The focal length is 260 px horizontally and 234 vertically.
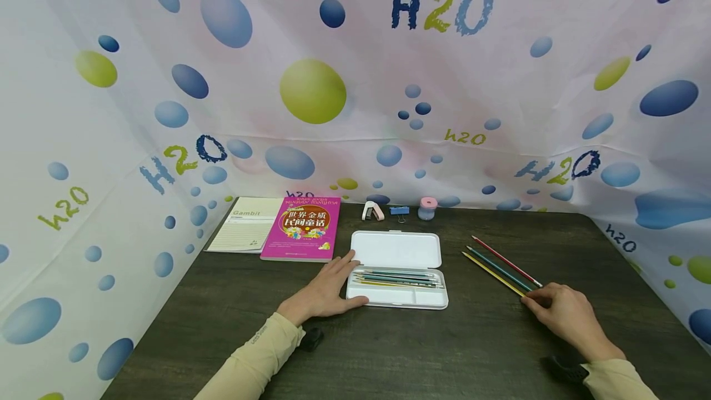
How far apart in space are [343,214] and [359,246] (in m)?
0.152

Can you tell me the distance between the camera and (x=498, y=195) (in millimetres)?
685

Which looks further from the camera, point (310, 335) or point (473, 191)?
point (473, 191)

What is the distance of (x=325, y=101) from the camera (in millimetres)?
505

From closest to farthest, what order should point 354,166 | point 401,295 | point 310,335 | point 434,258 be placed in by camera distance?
point 310,335 → point 401,295 → point 434,258 → point 354,166

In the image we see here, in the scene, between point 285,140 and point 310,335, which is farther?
point 285,140

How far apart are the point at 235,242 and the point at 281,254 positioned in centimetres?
12.7

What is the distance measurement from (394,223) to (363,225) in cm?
8.2

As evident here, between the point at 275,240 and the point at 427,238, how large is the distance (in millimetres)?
364

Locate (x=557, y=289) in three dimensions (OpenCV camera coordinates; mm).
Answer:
(354, 175, 460)

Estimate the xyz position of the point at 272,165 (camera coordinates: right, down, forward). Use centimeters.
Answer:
(-21.1, -9.5, 65.8)

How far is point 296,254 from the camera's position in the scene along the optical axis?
1.984 ft

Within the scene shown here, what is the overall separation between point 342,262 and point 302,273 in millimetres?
109

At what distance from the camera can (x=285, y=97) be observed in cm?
49.7

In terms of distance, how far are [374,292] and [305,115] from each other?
1.384 feet

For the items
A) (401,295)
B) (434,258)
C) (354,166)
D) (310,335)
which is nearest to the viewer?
(310,335)

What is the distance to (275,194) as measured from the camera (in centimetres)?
76.3

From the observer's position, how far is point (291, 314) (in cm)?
42.9

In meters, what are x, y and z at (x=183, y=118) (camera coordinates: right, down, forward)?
(-0.371, -0.192, 0.559)

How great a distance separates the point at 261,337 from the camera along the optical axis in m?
0.398

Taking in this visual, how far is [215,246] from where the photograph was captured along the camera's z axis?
632 millimetres

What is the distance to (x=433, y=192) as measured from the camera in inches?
27.12

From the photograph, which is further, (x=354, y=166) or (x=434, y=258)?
(x=354, y=166)
